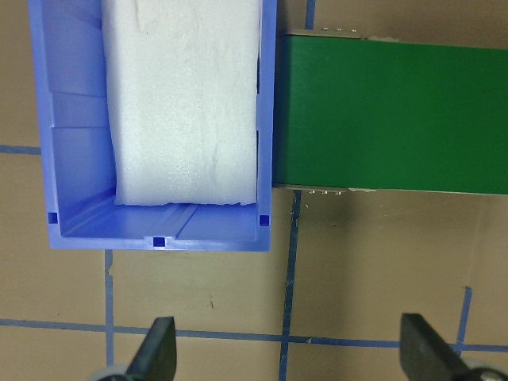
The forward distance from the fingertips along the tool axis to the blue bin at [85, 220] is 21.2 cm.
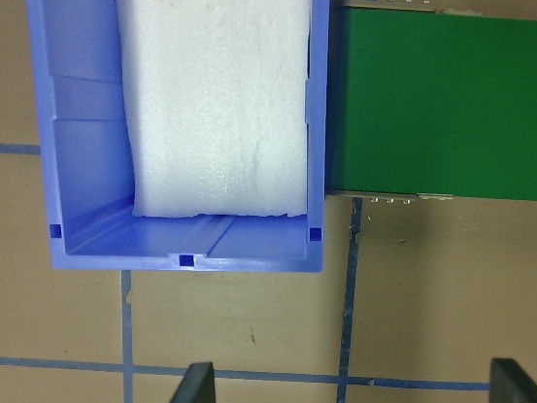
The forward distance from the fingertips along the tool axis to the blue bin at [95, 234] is 21.2 cm.
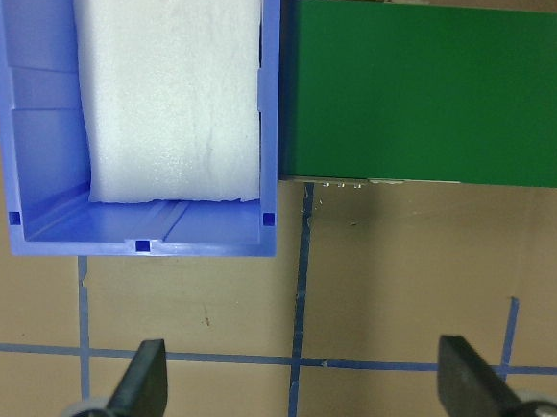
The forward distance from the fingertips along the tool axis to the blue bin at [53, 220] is 21.6 cm.
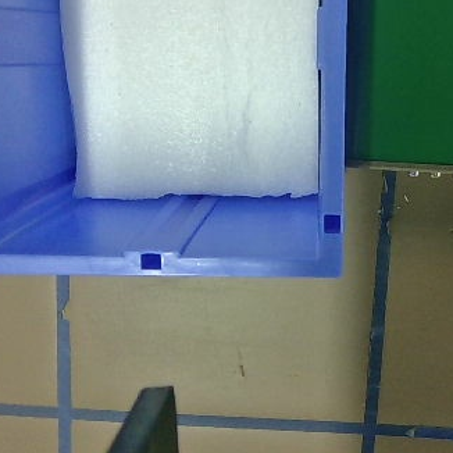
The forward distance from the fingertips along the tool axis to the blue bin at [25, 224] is 21.9 cm.
